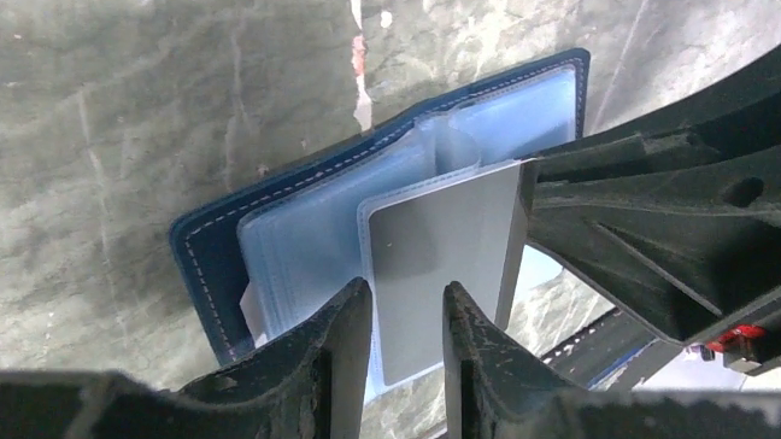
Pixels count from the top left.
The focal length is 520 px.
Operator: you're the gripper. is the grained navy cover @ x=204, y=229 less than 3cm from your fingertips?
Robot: no
